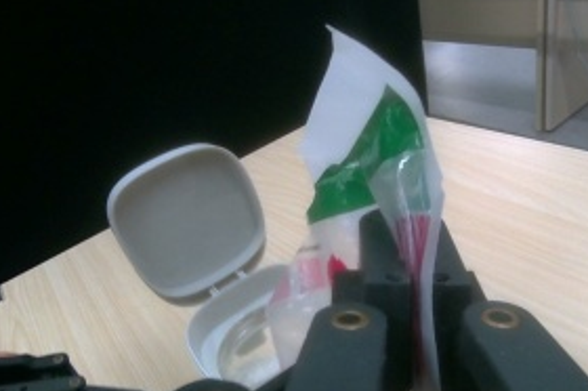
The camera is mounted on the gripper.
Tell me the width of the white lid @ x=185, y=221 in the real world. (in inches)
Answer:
2.8
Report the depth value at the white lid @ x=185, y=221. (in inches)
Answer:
9.4
